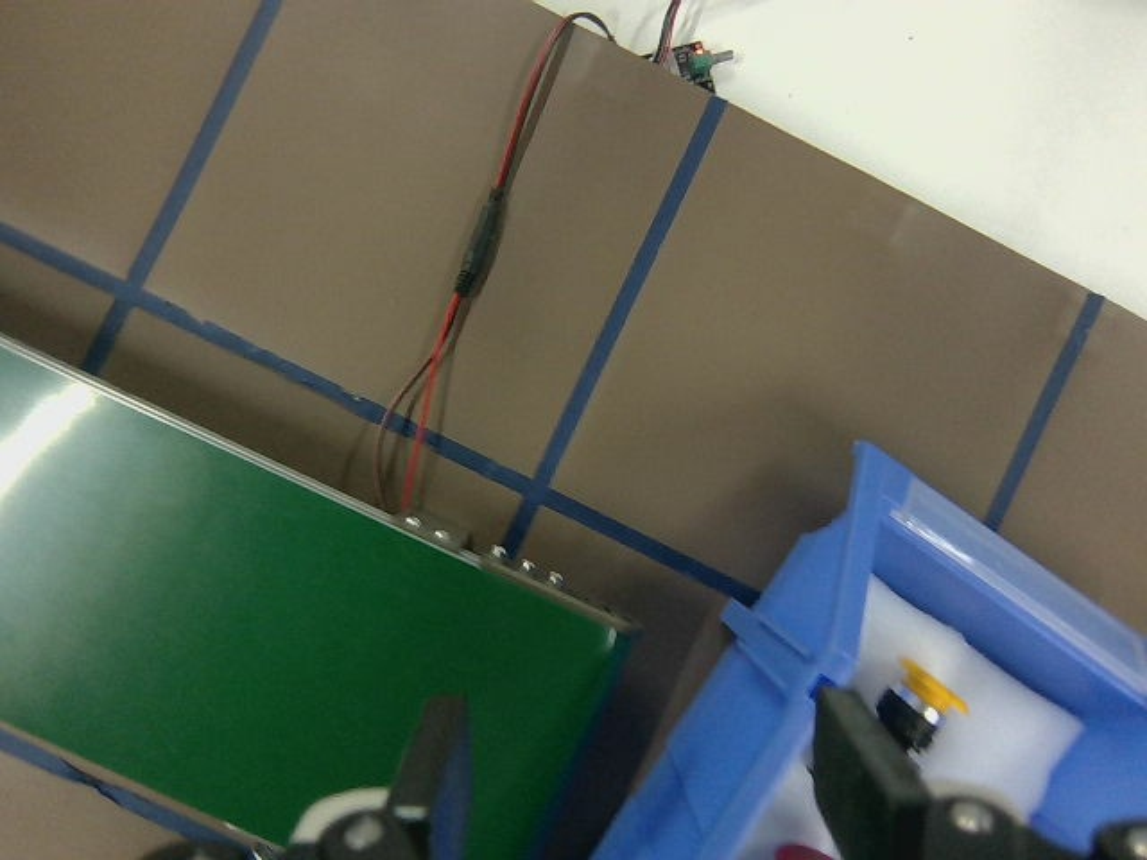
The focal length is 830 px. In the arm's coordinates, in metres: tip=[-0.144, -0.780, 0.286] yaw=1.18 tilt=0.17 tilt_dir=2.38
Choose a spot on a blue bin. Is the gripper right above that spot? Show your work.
Blue bin: pixel (699, 805)
Spot straight below the gripper: (571, 573)
Offset right in the image ≈ 0.051 m
Offset up in the image ≈ -0.093 m
Image right, in the arm's axes = (cos(yaw), sin(yaw)) = (cos(1.18), sin(1.18)) = (0.381, 0.925)
Image up, in the arm's axes = (-sin(yaw), cos(yaw)) = (-0.925, 0.381)
Move = offset right · image right + offset up · image up = 0.051 · (0.381, 0.925) + (-0.093) · (-0.925, 0.381) = (0.105, 0.012) m
Target = tip + move = (-0.144, -0.780) + (0.105, 0.012) = (-0.039, -0.768) m
Distance to move = √(0.105² + 0.012²) = 0.106 m
Lined up (within 0.02 m)? 0.106 ≥ 0.02, so no
